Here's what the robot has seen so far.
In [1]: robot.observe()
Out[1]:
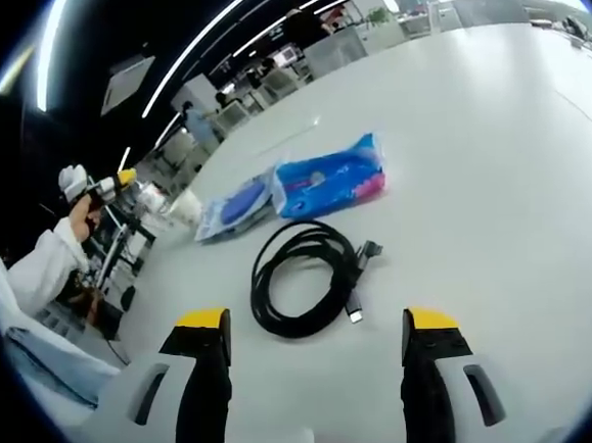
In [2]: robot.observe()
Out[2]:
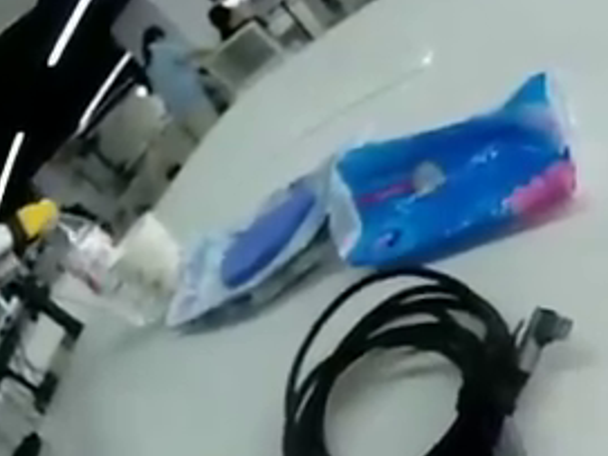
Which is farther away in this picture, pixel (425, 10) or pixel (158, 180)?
Pixel (158, 180).

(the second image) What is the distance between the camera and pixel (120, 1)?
About 448.9 centimeters.

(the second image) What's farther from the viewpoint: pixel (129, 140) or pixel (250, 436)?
Pixel (129, 140).

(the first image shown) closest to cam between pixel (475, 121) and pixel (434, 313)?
Pixel (434, 313).

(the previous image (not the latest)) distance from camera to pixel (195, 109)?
About 321.9 centimeters.

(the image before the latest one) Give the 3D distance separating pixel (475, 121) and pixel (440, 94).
About 11.0 centimeters.

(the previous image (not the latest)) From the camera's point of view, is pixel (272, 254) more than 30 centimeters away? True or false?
False.

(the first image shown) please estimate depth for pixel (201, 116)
About 323.8 centimeters.

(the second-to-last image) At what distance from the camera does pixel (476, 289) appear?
About 9.5 centimeters.

